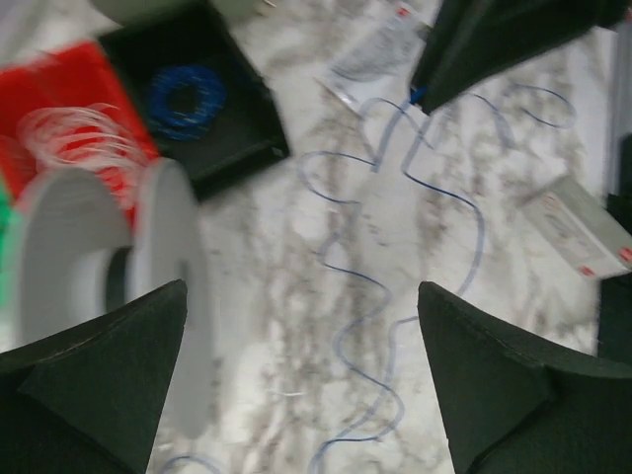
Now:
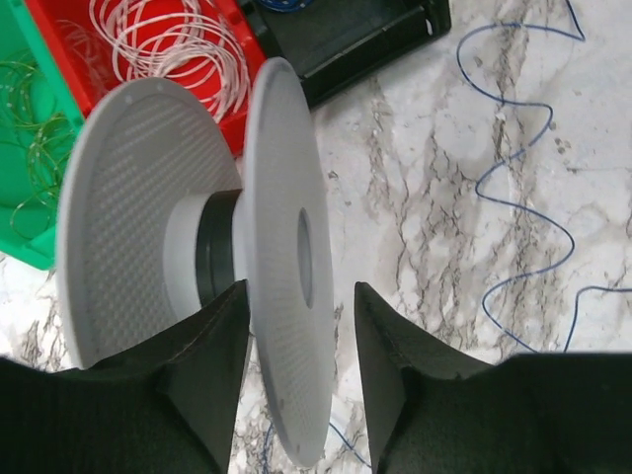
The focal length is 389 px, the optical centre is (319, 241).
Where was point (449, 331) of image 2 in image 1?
[310, 369]
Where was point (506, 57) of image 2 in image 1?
[332, 174]
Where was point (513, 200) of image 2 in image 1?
[345, 267]
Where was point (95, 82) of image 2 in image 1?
[22, 176]
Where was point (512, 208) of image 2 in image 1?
[345, 273]
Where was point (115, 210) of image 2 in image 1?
[48, 241]
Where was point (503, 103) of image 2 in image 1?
[334, 202]
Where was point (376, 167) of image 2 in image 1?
[248, 245]
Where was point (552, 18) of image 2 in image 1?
[359, 152]
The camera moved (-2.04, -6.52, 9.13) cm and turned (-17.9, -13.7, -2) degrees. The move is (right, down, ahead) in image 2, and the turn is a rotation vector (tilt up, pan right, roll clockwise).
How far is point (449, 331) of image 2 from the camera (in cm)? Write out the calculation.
Match in image 1: (310, 369)
Lens distortion: small
Corrected for the turn = (310, 369) rotated by (17.9, 13.7, 2) degrees = (401, 245)
Shift in y = 245 - 331 = -86 px
Pixels from centre = 245 - 241 = 4 px
Depth = (focal length · move down - pixels from centre · move ahead) / shift = (389 · (-6.52) - 4 · 9.13) / (-86) = (-2536.28 - 36.52) / (-86) = -2572.8 / (-86) = 29.9 cm
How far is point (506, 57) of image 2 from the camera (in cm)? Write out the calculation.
Match in image 1: (332, 174)
Lens distortion: small
Corrected for the turn = (332, 174) rotated by (17.9, 13.7, 2) degrees = (441, 33)
Shift in x = 441 - 506 = -65 px
Pixels from centre = 441 - 319 = 122 px
Depth = (focal length · move right - pixels from centre · move ahead) / shift = (389 · (-2.04) - 122 · 9.13) / (-65) = (-793.56 - 1113.86) / (-65) = -1907.42 / (-65) = 29.3 cm
